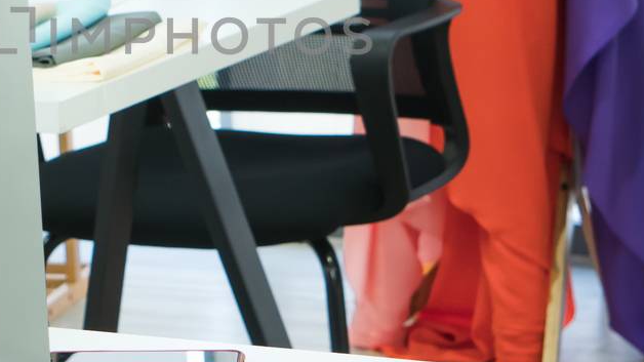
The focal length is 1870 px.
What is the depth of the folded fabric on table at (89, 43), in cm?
225.4
